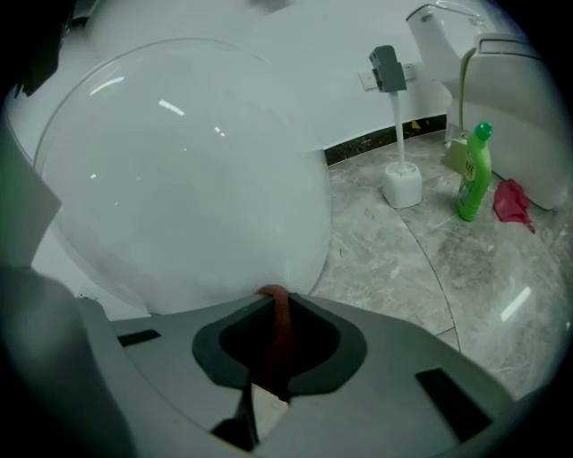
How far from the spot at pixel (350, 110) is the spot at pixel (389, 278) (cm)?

about 73.4 cm

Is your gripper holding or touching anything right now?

There is something reddish-brown between your gripper's jaws, close to the white surface, but it isn't clear what it is.

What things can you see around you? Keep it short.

Glossy white rounded surface, white stand with a grey-topped handle, green bottle, pinkish-red cloth, white toilet-like fixture, wall socket

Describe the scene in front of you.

You are in a room with shiny grey marbled floor tiles and white walls, which looks like a bathroom. A large, smooth, glossy white surface fills the left side. On the right, a white upright item with a grey top, a green bottle and a pinkish-red cloth are on the floor near a white toilet-like fixture.

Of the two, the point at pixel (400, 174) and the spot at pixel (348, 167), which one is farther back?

the spot at pixel (348, 167)

